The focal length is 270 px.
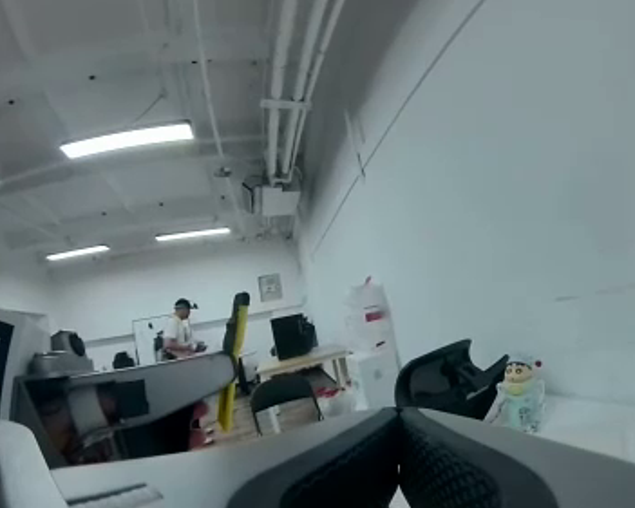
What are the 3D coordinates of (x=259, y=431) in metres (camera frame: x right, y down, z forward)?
(-0.442, 1.152, 1.666)

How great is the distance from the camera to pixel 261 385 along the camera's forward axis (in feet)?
5.96

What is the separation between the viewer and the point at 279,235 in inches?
225.48

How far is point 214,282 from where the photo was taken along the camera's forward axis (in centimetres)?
537.5

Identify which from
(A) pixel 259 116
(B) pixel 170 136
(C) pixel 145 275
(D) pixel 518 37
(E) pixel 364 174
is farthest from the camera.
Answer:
(C) pixel 145 275

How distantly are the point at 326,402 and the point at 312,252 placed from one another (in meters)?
2.50

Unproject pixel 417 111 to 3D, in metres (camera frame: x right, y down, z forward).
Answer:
(0.453, -0.720, 1.218)

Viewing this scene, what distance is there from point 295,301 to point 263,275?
2.629 feet

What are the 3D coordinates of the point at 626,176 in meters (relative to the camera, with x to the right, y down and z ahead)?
(0.674, -0.204, 0.356)

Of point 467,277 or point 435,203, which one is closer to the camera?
point 467,277

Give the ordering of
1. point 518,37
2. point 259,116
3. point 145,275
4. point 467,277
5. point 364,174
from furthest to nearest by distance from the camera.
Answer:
point 145,275 > point 259,116 > point 364,174 > point 467,277 > point 518,37

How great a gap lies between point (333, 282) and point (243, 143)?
84.96 inches

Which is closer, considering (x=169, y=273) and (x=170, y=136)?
(x=170, y=136)

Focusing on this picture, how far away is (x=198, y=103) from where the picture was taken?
2.92m

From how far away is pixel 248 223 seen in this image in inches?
212.26

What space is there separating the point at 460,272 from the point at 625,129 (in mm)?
777

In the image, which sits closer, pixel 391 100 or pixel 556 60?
pixel 556 60

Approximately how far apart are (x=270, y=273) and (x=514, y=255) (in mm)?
5055

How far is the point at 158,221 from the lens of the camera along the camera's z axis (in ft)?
16.53

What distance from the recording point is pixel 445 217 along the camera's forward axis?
1.08m

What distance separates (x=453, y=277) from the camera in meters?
1.06

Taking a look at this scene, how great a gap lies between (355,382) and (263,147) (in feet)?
9.76

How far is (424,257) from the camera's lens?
128.1 centimetres
